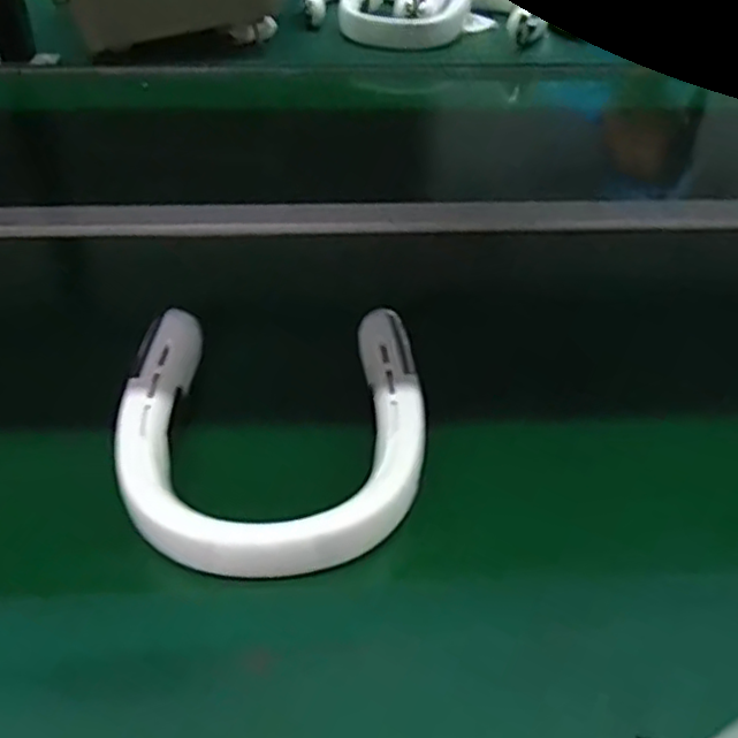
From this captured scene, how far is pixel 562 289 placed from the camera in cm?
133.9

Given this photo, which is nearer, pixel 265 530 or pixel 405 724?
pixel 405 724

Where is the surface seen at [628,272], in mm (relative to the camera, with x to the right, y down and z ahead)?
(427, -159, 1266)

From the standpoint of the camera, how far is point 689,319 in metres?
1.26

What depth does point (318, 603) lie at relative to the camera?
0.42 meters

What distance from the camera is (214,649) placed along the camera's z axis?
0.39 m

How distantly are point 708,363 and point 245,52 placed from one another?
882mm

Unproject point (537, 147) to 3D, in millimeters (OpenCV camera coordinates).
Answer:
(378, -498, 1727)

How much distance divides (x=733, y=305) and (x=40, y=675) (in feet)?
3.85

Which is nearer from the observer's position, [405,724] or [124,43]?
[405,724]

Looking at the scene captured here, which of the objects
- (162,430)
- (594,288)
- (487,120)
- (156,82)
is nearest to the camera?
(162,430)

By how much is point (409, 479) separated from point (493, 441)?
90mm

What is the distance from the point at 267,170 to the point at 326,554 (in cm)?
88.3

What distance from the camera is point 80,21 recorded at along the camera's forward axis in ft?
3.38

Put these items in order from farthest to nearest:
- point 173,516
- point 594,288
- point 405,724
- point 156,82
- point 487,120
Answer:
point 487,120 → point 594,288 → point 156,82 → point 173,516 → point 405,724

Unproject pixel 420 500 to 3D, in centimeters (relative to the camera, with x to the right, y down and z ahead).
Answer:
(3.2, 8.2, 48.1)

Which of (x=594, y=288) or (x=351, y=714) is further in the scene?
(x=594, y=288)

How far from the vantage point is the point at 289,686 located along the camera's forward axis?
383 mm

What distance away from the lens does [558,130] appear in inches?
67.00

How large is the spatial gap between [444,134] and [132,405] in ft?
4.57

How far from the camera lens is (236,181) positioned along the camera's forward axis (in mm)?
1189

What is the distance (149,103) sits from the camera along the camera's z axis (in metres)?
1.03

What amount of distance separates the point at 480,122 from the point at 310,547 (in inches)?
57.73
